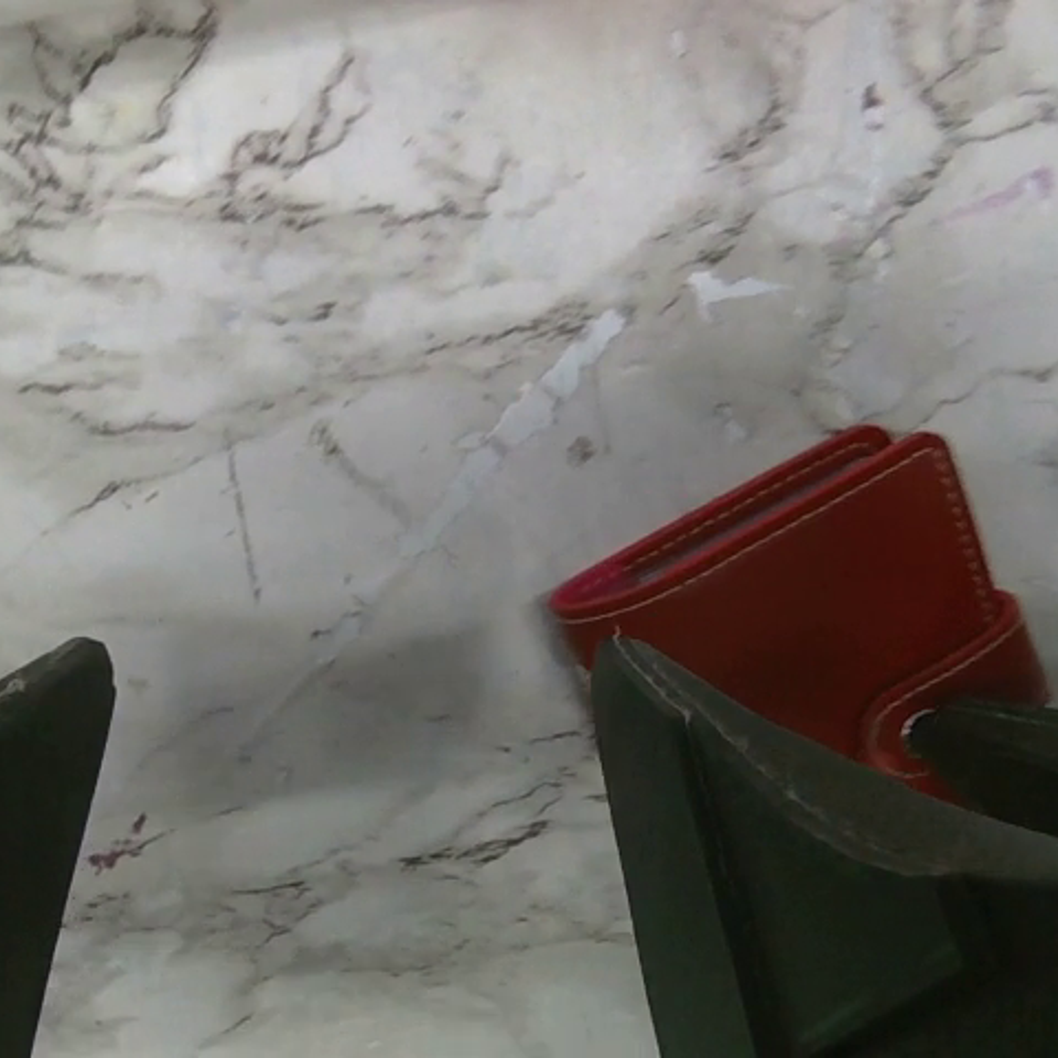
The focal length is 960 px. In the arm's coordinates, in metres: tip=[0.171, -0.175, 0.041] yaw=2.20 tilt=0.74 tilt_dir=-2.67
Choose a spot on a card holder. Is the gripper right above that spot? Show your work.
Card holder: pixel (810, 589)
Going straight down, the gripper lands at: (338, 616)
Offset right in the image ≈ 0.083 m
Offset up in the image ≈ 0.007 m
Image right, in the arm's axes = (cos(yaw), sin(yaw)) = (cos(2.20), sin(2.20)) = (-0.589, 0.808)
Image up, in the arm's axes = (-sin(yaw), cos(yaw)) = (-0.808, -0.589)
Move = offset right * image right + offset up * image up = 0.083 * (-0.589, 0.808) + 0.007 * (-0.808, -0.589) = (-0.055, 0.063) m
New position = tip + move = (0.171, -0.175) + (-0.055, 0.063) = (0.116, -0.112) m
Length of the move = sqrt((-0.055)^2 + 0.063^2) = 0.084 m
Lined up (within 0.02 m)? 0.084 >= 0.02, so no
